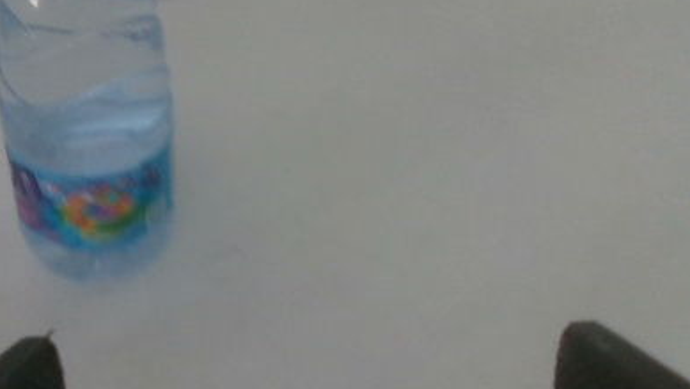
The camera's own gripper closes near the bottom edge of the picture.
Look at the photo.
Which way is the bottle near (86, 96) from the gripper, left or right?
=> left
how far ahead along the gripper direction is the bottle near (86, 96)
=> roughly 170 mm
